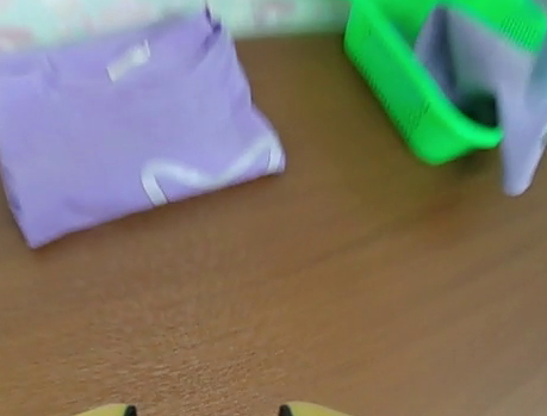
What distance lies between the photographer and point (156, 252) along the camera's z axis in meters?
0.396

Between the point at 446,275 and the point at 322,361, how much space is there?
164 millimetres

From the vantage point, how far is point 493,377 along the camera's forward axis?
43.6 centimetres

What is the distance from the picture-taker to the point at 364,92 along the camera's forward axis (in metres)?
0.562

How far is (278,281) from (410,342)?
0.135 metres

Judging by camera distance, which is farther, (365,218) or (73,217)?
(365,218)

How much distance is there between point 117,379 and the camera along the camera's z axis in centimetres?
33.8

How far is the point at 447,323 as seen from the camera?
0.447 meters

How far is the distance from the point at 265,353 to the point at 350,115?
0.279 m

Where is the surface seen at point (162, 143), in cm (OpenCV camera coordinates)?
(-9.0, -5.2, 40.2)

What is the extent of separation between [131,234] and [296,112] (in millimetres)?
217

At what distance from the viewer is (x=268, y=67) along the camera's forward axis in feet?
1.755

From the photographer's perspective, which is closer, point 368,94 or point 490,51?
point 490,51

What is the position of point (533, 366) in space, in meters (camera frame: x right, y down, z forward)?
(0.280, 0.171, 0.455)

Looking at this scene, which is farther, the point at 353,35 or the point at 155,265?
the point at 353,35

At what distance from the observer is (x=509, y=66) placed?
45.8 centimetres

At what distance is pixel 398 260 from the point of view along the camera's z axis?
18.32 inches
